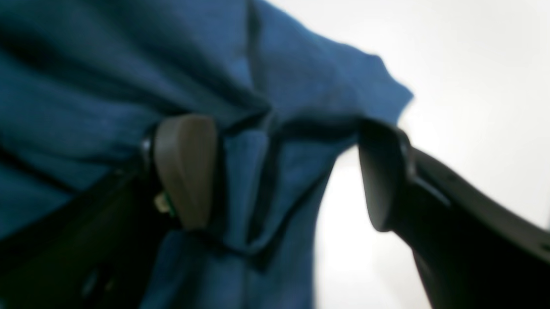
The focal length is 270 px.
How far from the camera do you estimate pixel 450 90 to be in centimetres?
13.6

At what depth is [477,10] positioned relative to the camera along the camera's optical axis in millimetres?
139

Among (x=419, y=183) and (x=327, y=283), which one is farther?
(x=327, y=283)

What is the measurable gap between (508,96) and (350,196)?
111mm

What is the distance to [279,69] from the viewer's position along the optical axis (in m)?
0.105

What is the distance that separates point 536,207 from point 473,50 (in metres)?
0.097

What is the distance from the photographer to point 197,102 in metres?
0.103

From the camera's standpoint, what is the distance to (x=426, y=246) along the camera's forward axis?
6.8 cm

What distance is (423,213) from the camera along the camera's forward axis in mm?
68

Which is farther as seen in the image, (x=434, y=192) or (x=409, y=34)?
(x=409, y=34)

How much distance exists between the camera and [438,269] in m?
0.065

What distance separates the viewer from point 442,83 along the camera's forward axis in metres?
0.136

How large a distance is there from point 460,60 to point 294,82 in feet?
0.322

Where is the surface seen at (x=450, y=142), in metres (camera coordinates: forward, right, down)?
(0.136, 0.092, -0.006)

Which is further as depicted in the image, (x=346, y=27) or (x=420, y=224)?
(x=346, y=27)

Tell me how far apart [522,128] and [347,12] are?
0.119 meters

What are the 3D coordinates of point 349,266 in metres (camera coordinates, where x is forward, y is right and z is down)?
(0.127, 0.036, 0.054)

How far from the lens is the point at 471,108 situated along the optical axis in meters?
0.139

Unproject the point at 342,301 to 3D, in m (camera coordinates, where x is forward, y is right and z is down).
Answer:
(0.126, 0.032, 0.070)

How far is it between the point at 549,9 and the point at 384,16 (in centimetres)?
11.0

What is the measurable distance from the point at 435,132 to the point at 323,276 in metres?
0.092
